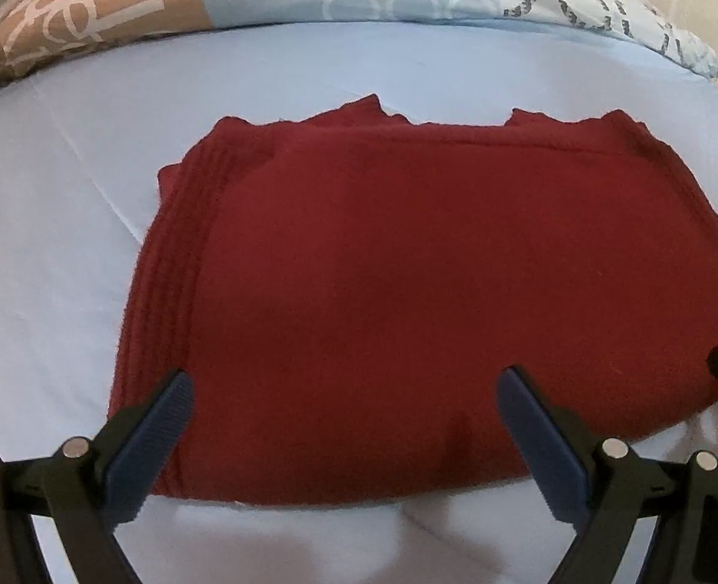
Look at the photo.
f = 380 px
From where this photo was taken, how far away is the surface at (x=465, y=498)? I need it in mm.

Roughly 143 millimetres from the viewpoint.

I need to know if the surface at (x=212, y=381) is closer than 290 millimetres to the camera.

Yes.

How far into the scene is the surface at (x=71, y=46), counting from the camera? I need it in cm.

Looks like 46.6 centimetres.

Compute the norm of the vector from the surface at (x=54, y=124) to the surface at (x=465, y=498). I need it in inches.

21.8 inches or so.

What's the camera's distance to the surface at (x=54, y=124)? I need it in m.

Maybe 0.333 metres.

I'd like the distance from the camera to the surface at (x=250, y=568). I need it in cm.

12.2 centimetres or so.

